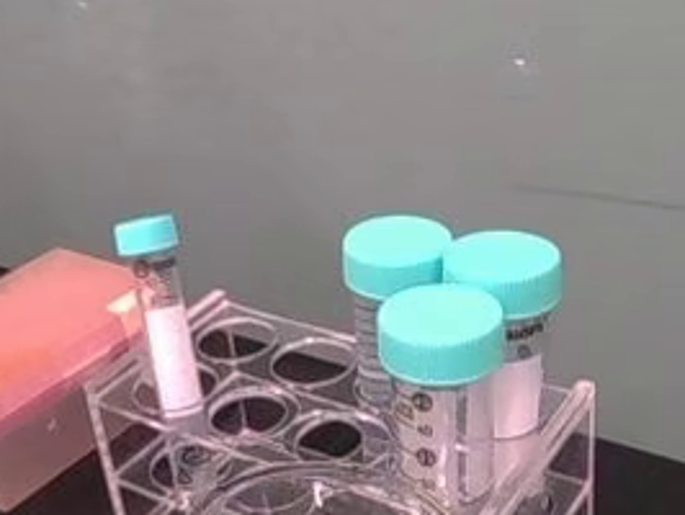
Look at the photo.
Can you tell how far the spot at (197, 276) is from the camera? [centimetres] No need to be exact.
96 centimetres
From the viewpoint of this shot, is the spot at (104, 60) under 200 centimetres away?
Yep
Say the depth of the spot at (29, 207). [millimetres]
1069 millimetres
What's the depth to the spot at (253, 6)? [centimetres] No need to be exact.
78 centimetres
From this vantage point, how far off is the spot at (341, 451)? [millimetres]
410 millimetres
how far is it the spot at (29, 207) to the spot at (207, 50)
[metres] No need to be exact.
0.35 metres
